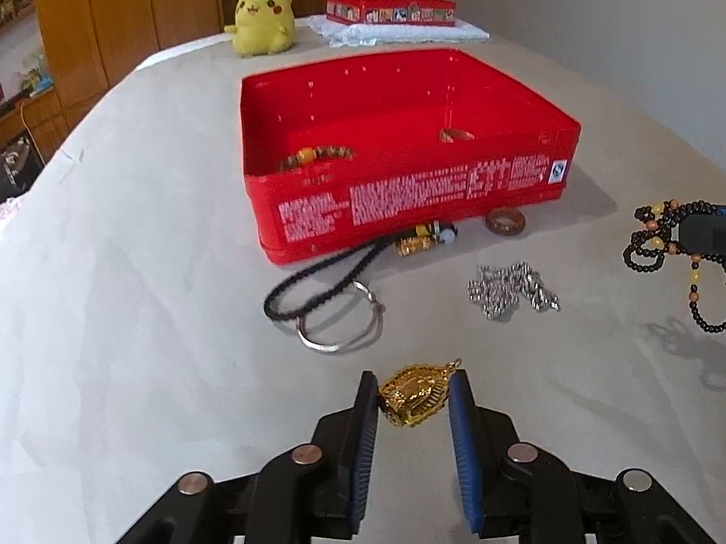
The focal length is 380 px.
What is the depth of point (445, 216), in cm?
26.4
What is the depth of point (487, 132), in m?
0.377
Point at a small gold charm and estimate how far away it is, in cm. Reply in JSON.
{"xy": [414, 394], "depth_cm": 11.6}
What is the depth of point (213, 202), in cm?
28.2
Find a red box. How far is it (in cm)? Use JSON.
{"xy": [345, 7], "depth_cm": 66.5}
